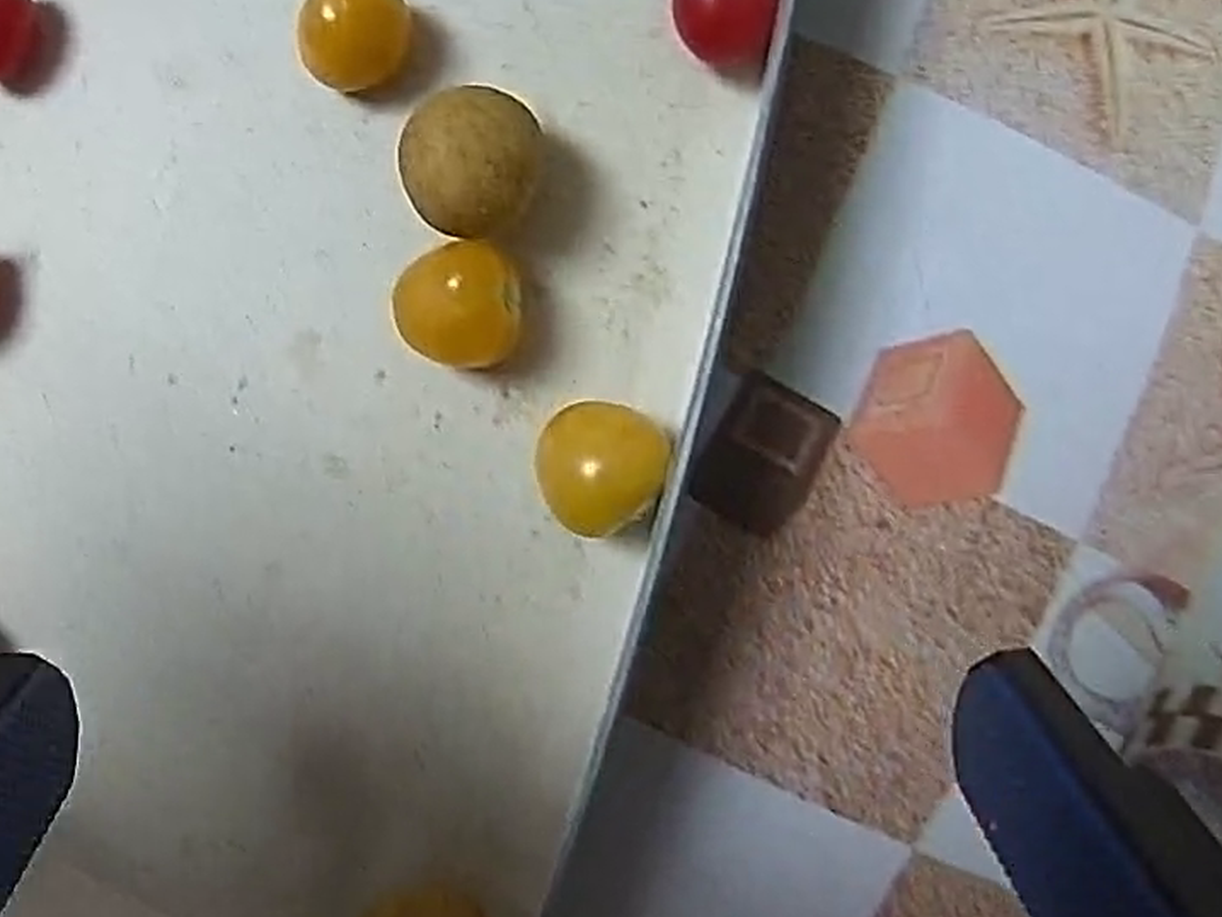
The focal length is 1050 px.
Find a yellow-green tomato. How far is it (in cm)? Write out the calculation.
Location: (599, 450)
Opposite edges: (587, 535), (613, 403)
Apparent span = √((613 − 587)² + (535 − 403)²) = 135 px
True span ≈ 2.1 cm
Depth = focal length × true span ÷ apparent span = 1050 × 2.1 ÷ 135 = 16.3 cm
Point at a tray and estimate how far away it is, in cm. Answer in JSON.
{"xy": [304, 588], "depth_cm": 18.9}
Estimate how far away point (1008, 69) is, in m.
0.18
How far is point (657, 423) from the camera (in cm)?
18.1
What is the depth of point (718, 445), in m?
0.18
